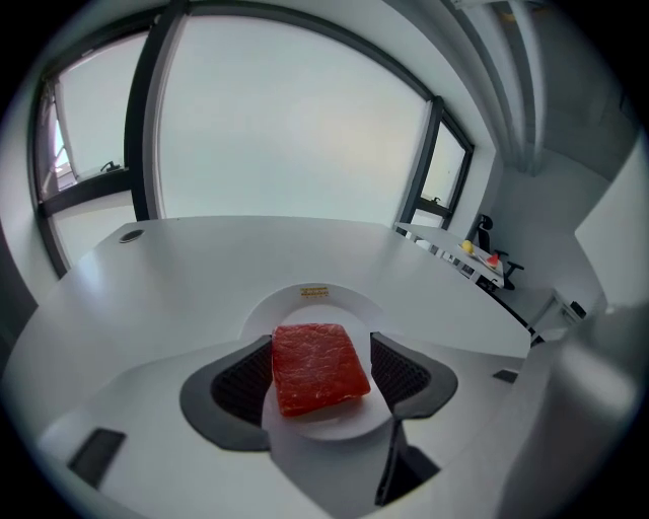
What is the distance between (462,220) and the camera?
4.313ft

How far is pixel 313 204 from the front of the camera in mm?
852

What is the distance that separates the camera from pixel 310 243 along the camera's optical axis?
1.079 ft

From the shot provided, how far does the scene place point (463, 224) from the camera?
4.318 ft

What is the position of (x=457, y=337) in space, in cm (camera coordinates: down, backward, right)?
(11.5, -17.0, 19.7)

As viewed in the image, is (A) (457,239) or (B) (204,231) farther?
(A) (457,239)

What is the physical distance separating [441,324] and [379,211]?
1046 millimetres

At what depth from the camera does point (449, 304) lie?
0.762 ft

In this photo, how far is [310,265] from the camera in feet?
0.86

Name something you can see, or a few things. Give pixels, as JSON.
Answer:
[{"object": "small round white plate", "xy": [315, 299]}]

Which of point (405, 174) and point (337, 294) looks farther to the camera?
point (405, 174)

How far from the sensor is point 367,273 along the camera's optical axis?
27.3cm

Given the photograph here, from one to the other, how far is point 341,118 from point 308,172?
35.3 centimetres

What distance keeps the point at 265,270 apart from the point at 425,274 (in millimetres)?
330

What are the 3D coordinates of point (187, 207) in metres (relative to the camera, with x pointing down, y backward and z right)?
(-0.253, -0.564, -0.659)

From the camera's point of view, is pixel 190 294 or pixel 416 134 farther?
pixel 416 134

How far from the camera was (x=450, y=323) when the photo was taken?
0.19 m

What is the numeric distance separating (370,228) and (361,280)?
0.31 m
